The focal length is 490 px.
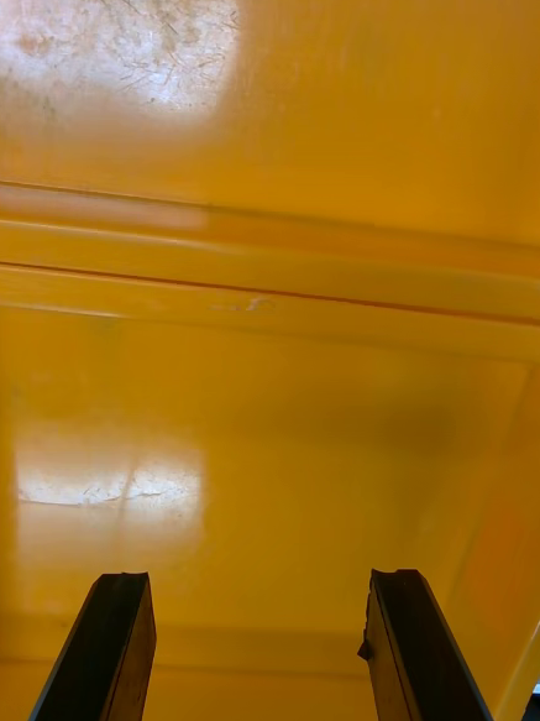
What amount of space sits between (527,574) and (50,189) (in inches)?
11.77

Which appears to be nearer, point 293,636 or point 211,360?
point 211,360

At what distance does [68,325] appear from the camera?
0.780 ft

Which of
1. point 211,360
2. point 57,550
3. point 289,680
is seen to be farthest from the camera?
point 289,680

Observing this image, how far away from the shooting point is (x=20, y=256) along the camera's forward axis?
0.163m

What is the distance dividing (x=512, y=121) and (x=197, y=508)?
0.252 meters

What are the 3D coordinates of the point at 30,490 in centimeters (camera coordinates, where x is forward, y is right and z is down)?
(27.1, -13.5, 7.3)

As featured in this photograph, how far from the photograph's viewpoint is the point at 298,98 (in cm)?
20.5

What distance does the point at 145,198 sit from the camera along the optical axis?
21.7cm

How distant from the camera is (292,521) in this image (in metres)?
0.288

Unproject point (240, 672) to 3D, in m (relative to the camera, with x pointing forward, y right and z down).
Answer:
(0.333, -0.020, 0.215)

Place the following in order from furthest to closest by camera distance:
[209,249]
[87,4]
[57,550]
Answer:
[57,550], [87,4], [209,249]

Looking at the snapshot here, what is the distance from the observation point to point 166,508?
280mm

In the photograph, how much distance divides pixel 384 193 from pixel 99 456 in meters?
0.200

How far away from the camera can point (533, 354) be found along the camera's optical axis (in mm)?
183

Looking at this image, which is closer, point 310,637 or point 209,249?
point 209,249

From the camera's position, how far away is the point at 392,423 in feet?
0.873

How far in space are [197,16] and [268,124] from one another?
0.161 feet

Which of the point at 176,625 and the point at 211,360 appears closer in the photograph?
the point at 211,360

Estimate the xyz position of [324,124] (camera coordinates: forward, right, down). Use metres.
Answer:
(0.209, 0.024, -0.102)

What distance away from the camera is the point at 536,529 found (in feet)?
0.808

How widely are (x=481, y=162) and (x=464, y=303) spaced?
8.5cm

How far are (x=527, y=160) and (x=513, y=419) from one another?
13.4 centimetres
